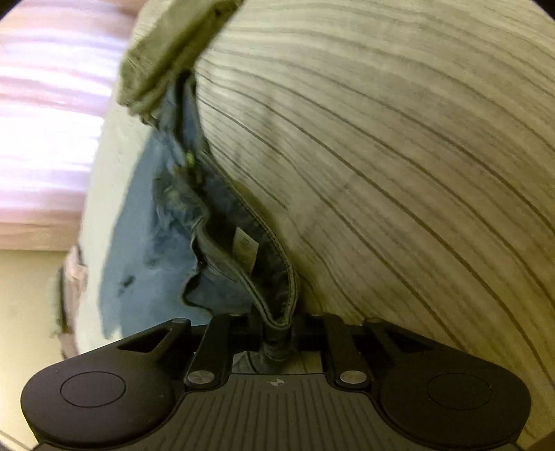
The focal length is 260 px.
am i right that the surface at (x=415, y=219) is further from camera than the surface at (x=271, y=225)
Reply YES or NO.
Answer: NO
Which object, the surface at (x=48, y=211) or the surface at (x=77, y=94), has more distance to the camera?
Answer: surface at (x=48, y=211)
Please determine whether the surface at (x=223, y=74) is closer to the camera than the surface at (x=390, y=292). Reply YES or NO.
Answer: NO
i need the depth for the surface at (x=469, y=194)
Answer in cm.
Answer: 8.9
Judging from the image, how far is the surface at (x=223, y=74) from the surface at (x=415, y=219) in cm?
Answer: 23.8
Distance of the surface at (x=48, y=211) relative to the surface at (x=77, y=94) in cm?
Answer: 101.4
